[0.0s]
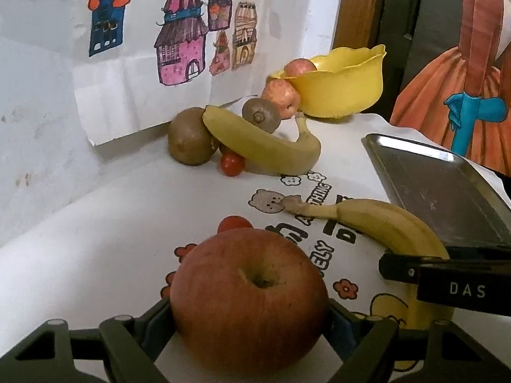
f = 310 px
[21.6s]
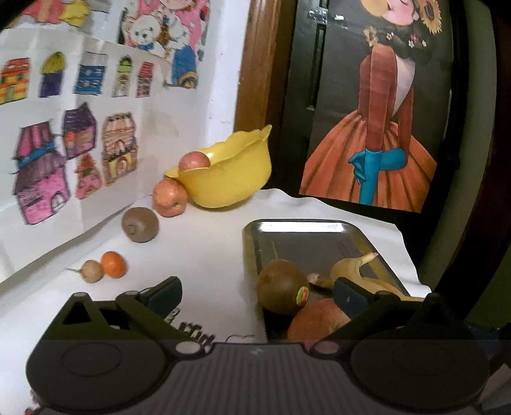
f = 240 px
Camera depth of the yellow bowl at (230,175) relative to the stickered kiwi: farther.
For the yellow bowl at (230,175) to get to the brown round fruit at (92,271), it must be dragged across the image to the left.
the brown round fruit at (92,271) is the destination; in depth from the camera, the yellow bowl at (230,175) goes closer
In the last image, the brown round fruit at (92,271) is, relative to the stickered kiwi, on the left.
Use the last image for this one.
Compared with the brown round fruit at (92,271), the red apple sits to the right in the photo.
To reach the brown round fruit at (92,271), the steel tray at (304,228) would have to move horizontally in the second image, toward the left.
